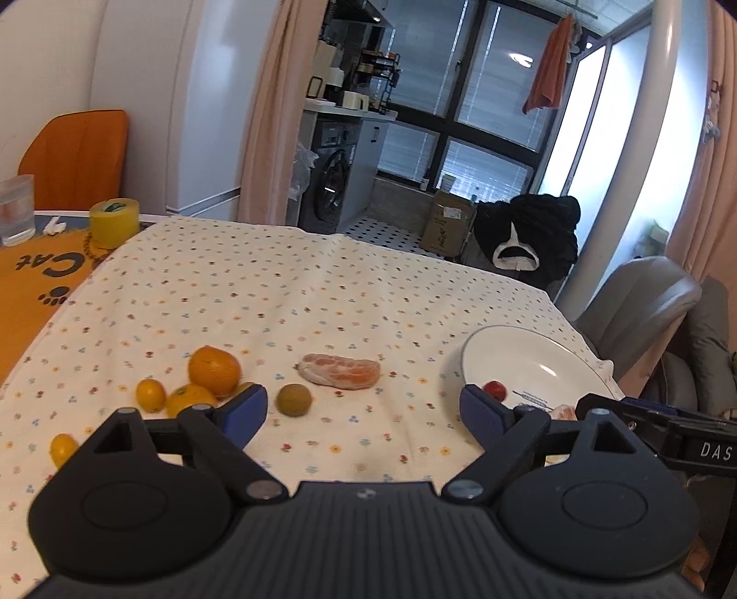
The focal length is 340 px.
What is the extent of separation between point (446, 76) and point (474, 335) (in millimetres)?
2769

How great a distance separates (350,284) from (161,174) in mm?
760

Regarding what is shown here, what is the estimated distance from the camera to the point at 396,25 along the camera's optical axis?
85.81 inches

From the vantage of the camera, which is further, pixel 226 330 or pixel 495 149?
pixel 495 149

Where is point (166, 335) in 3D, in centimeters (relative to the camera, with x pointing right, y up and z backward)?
(-19.0, -2.5, -28.8)

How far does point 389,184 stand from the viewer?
107.31 inches

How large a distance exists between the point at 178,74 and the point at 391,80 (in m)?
2.138

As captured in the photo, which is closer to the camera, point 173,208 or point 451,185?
point 173,208

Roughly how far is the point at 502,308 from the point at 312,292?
28.8 centimetres

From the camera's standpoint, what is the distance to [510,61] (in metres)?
2.012

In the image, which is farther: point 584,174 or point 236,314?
point 584,174

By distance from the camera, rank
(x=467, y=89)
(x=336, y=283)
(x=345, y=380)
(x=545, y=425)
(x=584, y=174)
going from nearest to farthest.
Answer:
1. (x=545, y=425)
2. (x=345, y=380)
3. (x=336, y=283)
4. (x=584, y=174)
5. (x=467, y=89)

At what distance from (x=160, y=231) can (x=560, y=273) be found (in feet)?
4.115

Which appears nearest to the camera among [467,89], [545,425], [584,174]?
[545,425]

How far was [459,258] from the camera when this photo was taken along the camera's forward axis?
1.394 meters

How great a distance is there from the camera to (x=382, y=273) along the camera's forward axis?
49.0 cm

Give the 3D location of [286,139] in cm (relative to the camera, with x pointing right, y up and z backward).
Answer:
(-29.8, 63.1, -114.5)

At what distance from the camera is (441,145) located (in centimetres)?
254.2

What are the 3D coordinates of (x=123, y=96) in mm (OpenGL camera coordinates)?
(-752, 654, -703)

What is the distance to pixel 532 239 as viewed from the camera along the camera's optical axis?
45.36 inches

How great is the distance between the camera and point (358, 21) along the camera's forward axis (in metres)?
1.755

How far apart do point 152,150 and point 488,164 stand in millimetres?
2483

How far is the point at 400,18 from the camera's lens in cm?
213.6
